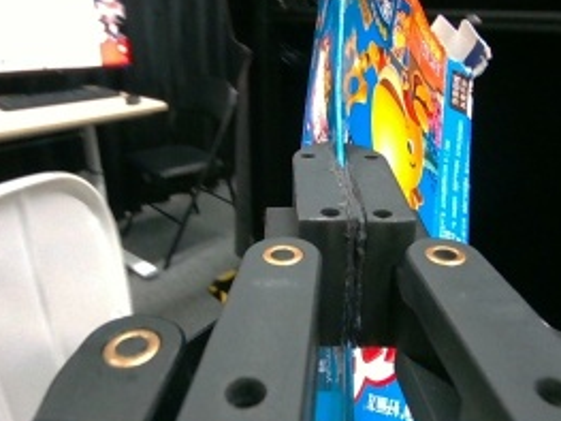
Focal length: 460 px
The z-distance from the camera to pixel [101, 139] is 225.2 cm.
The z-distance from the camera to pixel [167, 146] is 241.8 cm.
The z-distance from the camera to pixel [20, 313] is 17.9 cm.
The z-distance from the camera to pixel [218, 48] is 228.3 cm.
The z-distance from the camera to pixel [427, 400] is 7.5 cm.
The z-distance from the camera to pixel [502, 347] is 5.7 cm.
